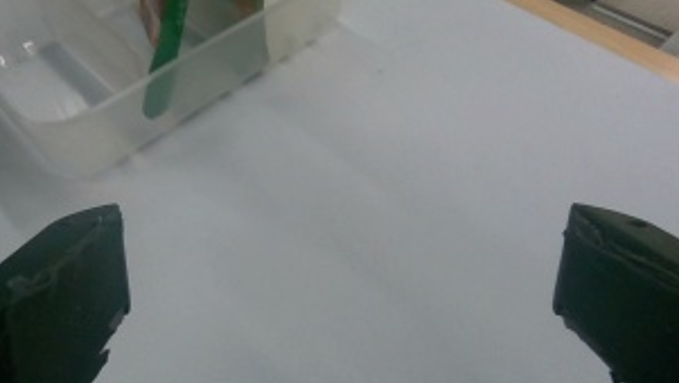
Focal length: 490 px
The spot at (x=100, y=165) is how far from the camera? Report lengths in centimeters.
25.0 centimeters

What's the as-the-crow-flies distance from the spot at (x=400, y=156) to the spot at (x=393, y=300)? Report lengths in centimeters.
8.8 centimeters

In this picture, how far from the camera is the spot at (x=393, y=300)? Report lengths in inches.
9.1 inches

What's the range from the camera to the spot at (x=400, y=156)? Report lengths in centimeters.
28.2 centimeters

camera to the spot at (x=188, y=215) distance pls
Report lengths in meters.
0.248 meters

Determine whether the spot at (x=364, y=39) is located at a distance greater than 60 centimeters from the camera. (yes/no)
no

